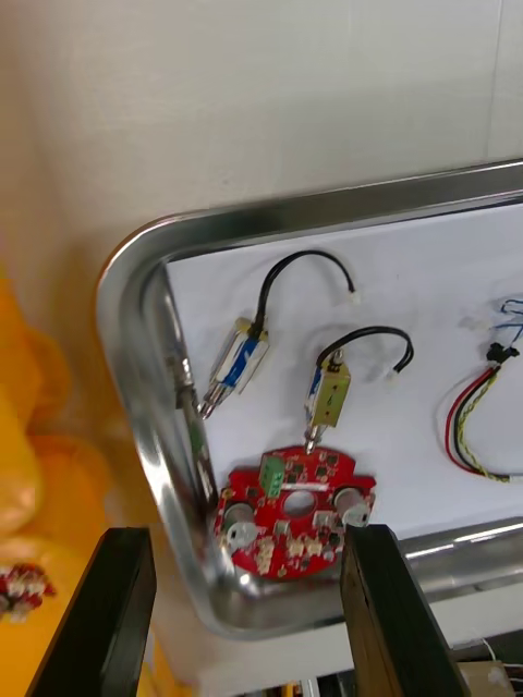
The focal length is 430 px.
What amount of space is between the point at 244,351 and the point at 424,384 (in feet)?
0.341

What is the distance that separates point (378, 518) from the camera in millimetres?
269

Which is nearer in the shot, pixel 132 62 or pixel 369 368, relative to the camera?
pixel 132 62

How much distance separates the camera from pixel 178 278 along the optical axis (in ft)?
0.594

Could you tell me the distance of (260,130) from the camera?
0.536 ft

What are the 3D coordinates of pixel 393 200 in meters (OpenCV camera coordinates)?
(0.051, -0.049, 0.151)

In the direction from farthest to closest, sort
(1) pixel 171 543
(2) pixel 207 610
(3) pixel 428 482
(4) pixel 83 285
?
(3) pixel 428 482 → (2) pixel 207 610 → (1) pixel 171 543 → (4) pixel 83 285

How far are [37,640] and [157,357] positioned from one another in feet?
0.763

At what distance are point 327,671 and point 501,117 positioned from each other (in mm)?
417

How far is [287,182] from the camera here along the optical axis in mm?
173

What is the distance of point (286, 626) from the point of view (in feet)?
0.838

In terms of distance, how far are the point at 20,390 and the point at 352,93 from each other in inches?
6.81

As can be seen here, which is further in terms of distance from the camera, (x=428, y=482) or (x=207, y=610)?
(x=428, y=482)

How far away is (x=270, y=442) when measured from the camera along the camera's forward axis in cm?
22.9

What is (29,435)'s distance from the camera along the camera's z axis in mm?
207

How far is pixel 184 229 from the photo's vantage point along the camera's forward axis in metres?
0.145

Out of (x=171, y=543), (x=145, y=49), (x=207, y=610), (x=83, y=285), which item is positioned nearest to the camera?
(x=145, y=49)

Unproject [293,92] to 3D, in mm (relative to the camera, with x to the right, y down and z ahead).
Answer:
(16, -92, 159)

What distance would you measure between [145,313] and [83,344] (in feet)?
0.125

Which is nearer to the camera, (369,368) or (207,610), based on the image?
(369,368)

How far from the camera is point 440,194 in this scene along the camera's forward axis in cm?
15.2

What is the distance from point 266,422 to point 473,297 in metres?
0.119

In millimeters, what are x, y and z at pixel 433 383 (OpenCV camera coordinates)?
(97, 24, 227)
